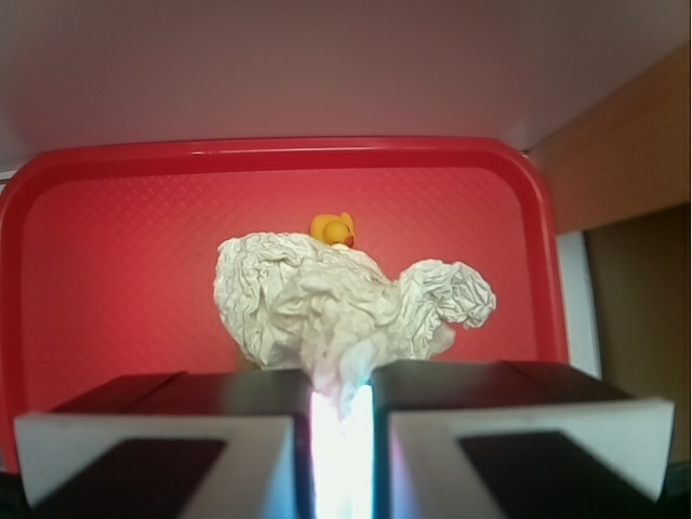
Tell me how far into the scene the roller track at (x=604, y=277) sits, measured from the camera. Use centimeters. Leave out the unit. not in the image
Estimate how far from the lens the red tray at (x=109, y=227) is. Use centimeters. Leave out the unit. 26.3
